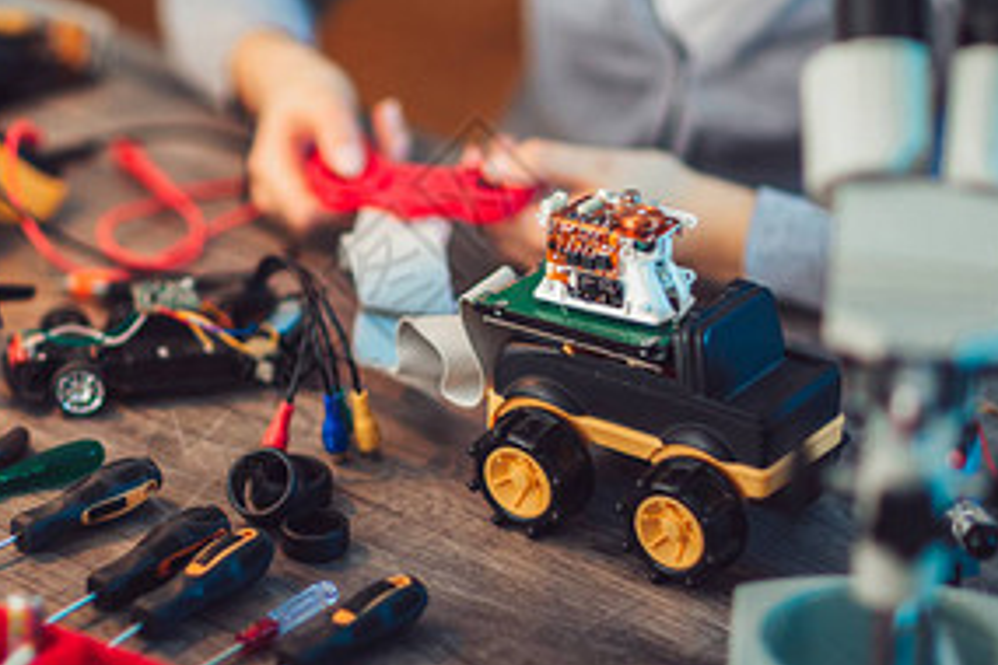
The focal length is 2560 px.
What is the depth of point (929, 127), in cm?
88.6
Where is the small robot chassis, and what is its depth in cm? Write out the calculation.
Location: (642, 390)
Edges: (499, 288), (782, 491)
Apparent size = √((782 - 499)² + (491 - 288)²) = 348 px
True size ≈ 14.9 cm
Depth = focal length × true size / apparent size = 2560 × 14.9 / 348 = 109.6 cm
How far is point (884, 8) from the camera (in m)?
0.897
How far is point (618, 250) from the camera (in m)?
1.096
